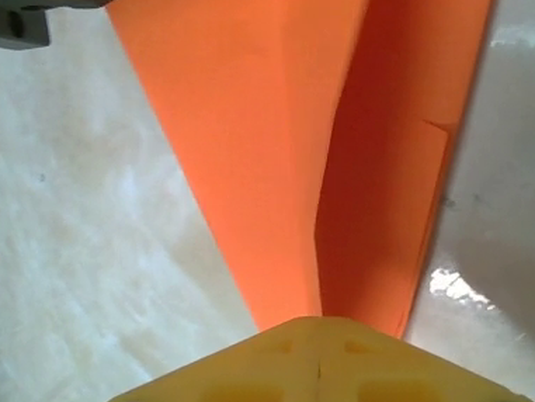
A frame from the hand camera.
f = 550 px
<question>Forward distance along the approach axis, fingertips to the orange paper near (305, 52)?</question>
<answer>Approximately 44 mm.</answer>
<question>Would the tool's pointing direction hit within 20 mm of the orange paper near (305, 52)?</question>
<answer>no</answer>
